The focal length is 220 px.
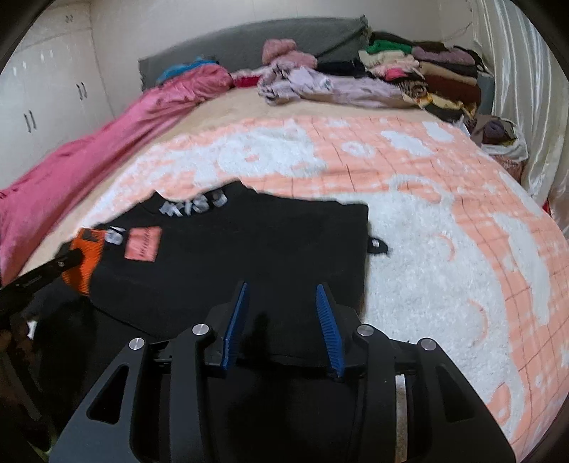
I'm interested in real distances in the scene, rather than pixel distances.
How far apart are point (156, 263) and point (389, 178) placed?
0.315 metres

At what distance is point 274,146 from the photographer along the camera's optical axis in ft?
1.278

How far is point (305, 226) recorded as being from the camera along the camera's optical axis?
0.693ft

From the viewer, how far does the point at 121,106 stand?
5.815ft

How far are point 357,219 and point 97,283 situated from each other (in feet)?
0.965

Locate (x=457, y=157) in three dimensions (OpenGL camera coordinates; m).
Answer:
(0.358, 0.155, -0.318)

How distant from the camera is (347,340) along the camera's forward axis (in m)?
0.073

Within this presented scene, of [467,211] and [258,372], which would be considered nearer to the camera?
[258,372]

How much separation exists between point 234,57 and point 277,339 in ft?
6.758

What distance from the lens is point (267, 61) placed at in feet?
4.254

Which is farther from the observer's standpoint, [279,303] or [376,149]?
[376,149]

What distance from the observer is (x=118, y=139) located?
0.550 meters

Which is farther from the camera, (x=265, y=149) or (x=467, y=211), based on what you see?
(x=265, y=149)

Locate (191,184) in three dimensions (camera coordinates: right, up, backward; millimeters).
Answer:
(-150, 81, -330)

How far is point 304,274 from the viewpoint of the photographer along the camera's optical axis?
17.5cm

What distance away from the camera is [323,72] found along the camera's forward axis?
4.303ft

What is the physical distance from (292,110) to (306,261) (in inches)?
23.63

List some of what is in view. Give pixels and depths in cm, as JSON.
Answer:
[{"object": "peach-and-white blanket", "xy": [444, 228], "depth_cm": 19.9}, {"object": "bed", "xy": [213, 117], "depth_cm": 70.6}]
